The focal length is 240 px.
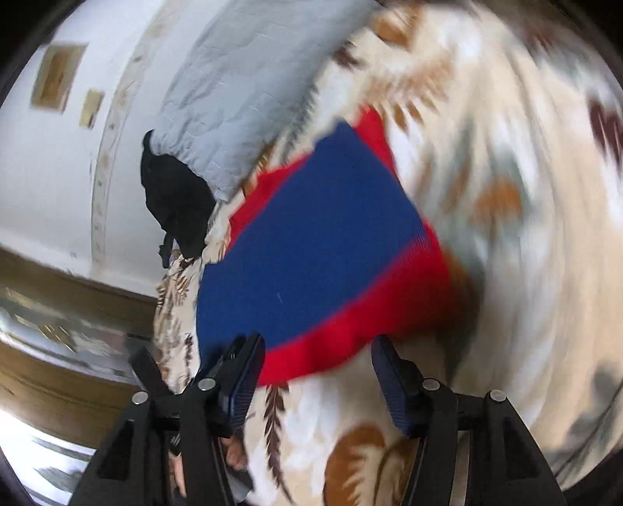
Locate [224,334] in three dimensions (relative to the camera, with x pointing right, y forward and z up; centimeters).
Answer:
(-13.4, 32.4, -8.8)

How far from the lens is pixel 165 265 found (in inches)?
38.65

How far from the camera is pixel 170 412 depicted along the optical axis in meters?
0.062

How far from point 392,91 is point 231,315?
14.06 inches

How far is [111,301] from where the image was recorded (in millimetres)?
1076

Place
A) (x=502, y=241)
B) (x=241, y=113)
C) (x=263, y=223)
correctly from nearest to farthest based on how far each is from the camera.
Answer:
(x=502, y=241) < (x=263, y=223) < (x=241, y=113)

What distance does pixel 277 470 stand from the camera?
193 mm

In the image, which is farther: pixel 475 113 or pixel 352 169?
pixel 352 169

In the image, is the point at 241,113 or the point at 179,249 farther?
the point at 179,249

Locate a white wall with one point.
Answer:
[51, 156]

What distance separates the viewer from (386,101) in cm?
21.2

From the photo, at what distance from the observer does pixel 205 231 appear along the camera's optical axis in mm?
634

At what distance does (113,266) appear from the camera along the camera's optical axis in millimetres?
1104

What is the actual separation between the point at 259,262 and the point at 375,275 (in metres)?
0.173

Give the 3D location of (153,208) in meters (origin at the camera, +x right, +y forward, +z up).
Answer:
(-0.562, 0.671, 0.229)

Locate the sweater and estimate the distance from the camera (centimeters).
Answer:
[312, 249], 22.3 centimeters

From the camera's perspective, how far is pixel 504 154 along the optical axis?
100mm

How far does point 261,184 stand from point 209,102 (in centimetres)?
27.6

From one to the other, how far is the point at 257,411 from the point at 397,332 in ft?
0.664
